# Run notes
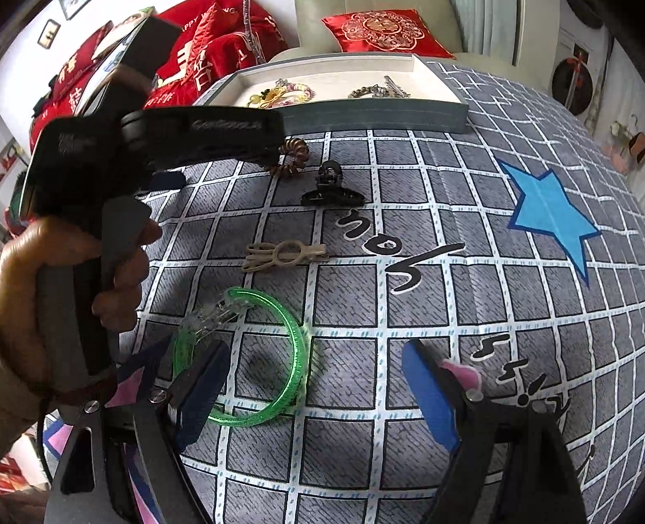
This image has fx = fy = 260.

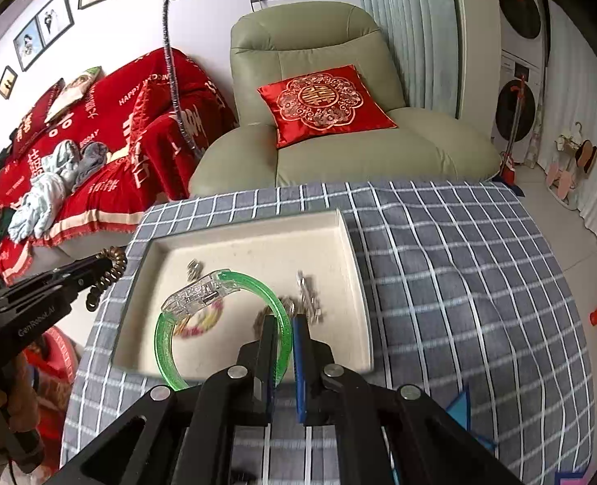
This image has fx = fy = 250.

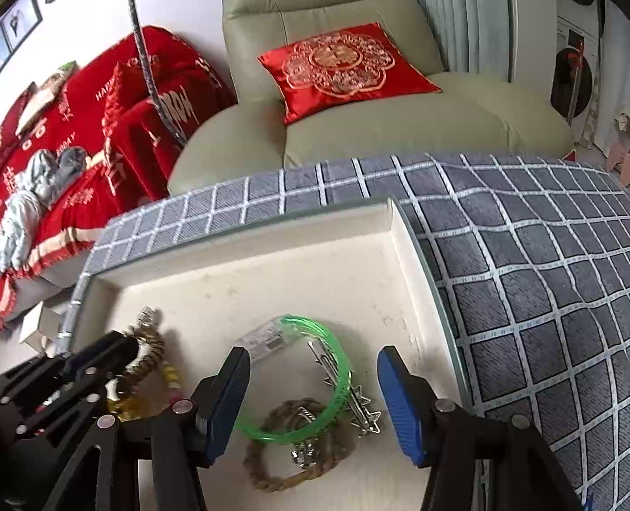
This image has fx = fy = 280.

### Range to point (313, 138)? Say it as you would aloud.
Fifty-three centimetres

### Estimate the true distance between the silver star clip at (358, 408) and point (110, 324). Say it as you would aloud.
Twenty-four centimetres

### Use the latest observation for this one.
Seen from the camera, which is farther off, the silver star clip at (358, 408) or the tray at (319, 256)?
The tray

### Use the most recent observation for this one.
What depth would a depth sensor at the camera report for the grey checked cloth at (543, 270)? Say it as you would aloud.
Sixteen centimetres

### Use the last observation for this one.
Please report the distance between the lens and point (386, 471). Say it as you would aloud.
Eleven centimetres

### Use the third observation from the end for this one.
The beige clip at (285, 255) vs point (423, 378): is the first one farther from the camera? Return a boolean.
True

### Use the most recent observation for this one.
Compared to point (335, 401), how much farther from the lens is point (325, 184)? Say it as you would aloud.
Fourteen centimetres

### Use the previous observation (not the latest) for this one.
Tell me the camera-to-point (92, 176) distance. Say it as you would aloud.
Ninety-seven centimetres

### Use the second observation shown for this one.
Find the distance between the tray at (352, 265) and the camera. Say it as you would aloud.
Twenty-eight centimetres

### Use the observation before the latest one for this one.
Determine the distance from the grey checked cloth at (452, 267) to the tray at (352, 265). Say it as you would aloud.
Fourteen centimetres

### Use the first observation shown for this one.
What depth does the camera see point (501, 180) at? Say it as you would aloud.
Seventeen centimetres

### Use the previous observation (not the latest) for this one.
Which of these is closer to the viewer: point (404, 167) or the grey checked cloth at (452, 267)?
The grey checked cloth at (452, 267)

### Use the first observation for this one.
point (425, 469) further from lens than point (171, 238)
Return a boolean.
False

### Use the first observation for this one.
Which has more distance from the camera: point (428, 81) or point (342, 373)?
Point (428, 81)

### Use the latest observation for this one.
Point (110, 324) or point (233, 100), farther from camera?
Point (233, 100)

